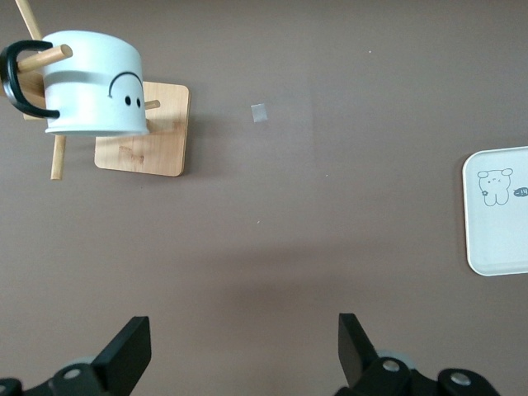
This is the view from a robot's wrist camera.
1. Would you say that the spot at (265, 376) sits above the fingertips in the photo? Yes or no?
no
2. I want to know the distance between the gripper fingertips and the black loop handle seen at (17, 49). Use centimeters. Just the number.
28.1
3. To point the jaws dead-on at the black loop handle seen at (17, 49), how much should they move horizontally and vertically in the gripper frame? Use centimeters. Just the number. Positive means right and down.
[-19.0, -17.6]
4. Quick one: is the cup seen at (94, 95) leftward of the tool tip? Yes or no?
yes
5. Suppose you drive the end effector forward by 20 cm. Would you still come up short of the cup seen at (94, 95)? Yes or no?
no
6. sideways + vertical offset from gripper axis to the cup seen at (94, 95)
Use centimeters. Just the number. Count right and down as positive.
[-15.0, -14.9]
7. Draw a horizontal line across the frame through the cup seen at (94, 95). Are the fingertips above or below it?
below
